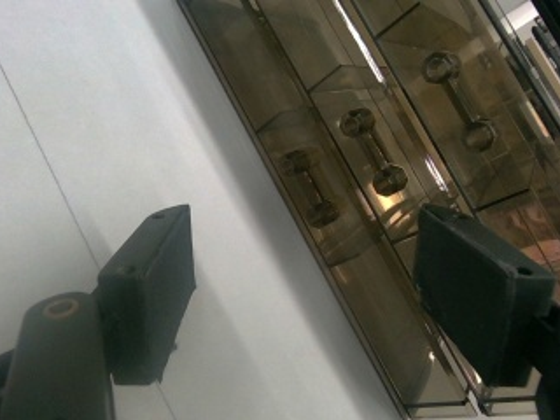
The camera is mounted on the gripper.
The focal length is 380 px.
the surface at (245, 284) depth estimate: 15 centimetres.
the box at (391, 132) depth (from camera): 14 centimetres.
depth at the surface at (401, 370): 17 centimetres.
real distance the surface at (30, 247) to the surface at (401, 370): 15 centimetres.
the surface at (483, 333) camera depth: 8 centimetres.
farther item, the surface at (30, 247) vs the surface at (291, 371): The surface at (291, 371).
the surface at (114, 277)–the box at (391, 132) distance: 11 centimetres.
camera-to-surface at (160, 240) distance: 8 centimetres.
